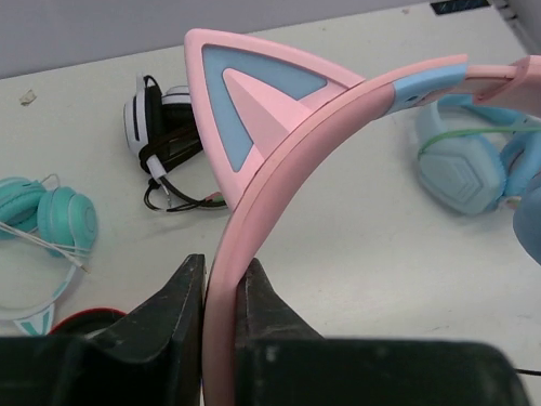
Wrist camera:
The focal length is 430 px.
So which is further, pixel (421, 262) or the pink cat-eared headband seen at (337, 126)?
pixel (421, 262)

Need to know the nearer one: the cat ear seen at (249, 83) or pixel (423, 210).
cat ear seen at (249, 83)

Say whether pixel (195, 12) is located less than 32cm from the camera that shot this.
No

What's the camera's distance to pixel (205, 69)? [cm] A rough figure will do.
12

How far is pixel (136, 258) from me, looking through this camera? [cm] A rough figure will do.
56

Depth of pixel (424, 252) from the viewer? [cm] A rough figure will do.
59

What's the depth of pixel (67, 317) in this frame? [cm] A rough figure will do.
52

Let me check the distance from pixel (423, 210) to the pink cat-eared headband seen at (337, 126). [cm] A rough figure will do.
54

